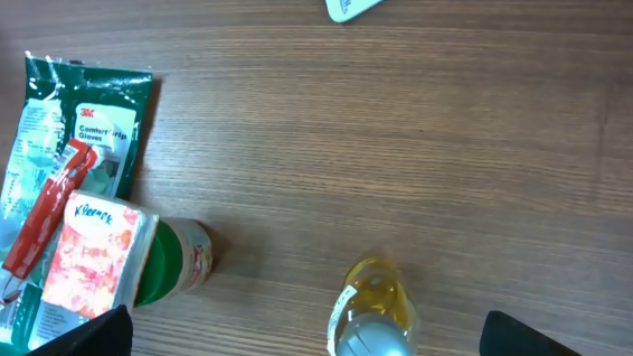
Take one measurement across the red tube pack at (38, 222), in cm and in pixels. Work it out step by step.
Physical size ≈ 2.5 cm
Edge pixels: (28, 216), (53, 231)
Size in pixels = sqrt((53 - 28)^2 + (231 - 216)^2) = 29 px
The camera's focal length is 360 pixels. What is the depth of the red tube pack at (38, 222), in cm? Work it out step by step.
Depth = focal length * physical size / size in pixels = 360 * 2.5 / 29 = 31.0 cm
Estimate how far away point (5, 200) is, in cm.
35.2
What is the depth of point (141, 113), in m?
0.341
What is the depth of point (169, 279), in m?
0.256
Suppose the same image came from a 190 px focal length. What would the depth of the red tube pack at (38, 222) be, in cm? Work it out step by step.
Depth = focal length * physical size / size in pixels = 190 * 2.5 / 29 = 16.4 cm
